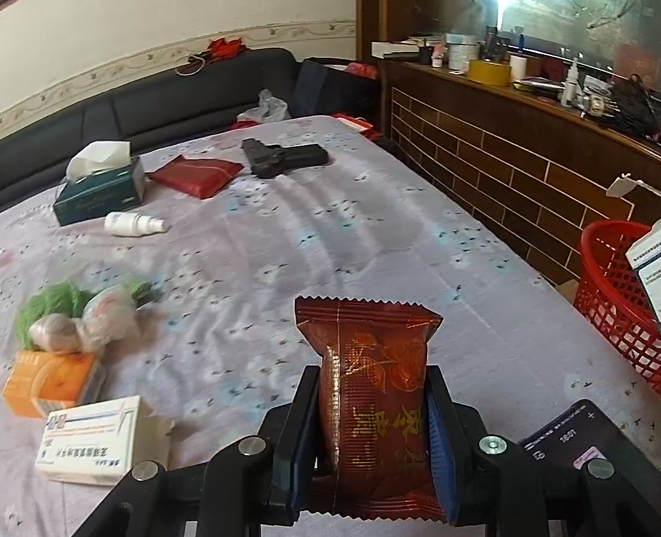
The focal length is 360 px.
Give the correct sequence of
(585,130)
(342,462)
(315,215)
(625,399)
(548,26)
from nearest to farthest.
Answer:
1. (342,462)
2. (625,399)
3. (315,215)
4. (585,130)
5. (548,26)

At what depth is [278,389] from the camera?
232 millimetres

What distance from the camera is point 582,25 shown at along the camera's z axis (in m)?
0.543

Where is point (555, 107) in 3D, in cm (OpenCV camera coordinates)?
(42.4, -32.1, 55.4)

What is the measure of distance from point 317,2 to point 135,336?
70.52 inches

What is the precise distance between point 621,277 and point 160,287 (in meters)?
0.516

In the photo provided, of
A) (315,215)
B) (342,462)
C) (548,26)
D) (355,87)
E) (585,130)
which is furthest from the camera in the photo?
(355,87)

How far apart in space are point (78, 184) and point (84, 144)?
110.2cm

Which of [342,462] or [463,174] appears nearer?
[342,462]

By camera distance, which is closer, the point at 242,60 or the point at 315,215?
the point at 315,215

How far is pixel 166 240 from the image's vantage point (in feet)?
1.266

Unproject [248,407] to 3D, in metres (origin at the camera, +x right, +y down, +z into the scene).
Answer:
(-0.055, 0.090, 0.222)

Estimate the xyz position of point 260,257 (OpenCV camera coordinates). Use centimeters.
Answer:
(-6.8, -1.1, 35.0)

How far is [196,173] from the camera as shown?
500 millimetres

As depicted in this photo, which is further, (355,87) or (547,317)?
(355,87)

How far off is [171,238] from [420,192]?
30.0 cm

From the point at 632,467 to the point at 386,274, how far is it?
25.2 centimetres

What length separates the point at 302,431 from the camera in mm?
85

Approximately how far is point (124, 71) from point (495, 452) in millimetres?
1885

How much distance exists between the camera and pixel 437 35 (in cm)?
106.0

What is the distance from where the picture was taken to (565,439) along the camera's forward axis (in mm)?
170

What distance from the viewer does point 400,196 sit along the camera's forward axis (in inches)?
16.71

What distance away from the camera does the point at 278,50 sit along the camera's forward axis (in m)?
1.425
